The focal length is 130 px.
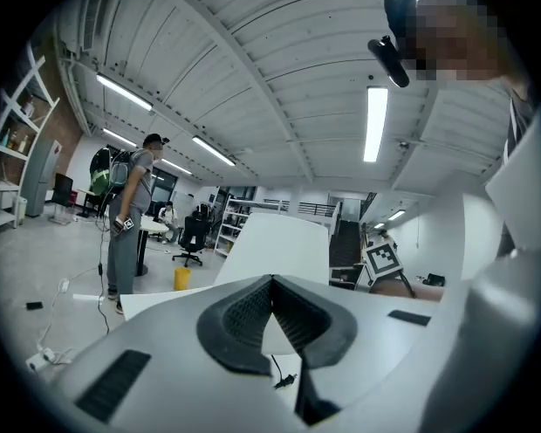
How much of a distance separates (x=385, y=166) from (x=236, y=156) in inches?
145.36

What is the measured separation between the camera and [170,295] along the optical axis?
15.10 inches

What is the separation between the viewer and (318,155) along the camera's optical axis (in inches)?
102.02

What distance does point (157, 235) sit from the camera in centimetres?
339.0

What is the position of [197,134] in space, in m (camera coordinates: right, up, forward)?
(-1.674, 1.886, 2.476)

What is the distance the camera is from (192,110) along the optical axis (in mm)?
1882

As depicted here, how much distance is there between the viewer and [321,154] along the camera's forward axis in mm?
2502

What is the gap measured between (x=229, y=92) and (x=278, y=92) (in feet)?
2.54

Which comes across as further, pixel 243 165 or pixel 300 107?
pixel 243 165

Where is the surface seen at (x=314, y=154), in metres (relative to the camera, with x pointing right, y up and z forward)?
(0.956, 1.328, 2.603)

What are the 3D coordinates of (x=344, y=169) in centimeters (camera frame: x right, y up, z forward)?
(174.3, 109.4, 276.6)

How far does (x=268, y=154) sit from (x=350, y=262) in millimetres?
5162

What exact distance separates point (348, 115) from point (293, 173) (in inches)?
90.32

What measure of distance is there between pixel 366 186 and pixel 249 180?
11.952ft

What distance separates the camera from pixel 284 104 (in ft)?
5.16

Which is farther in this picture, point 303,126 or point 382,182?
point 382,182

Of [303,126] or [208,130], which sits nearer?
[303,126]

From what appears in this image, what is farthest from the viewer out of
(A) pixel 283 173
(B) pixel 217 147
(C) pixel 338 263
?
(C) pixel 338 263

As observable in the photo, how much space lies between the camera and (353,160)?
2331mm

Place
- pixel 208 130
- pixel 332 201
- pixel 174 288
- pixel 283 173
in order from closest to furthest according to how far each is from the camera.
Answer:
pixel 174 288 < pixel 208 130 < pixel 283 173 < pixel 332 201

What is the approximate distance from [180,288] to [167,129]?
144.18 inches

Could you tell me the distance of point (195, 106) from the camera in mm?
1778

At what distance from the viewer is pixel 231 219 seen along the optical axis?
440.0cm
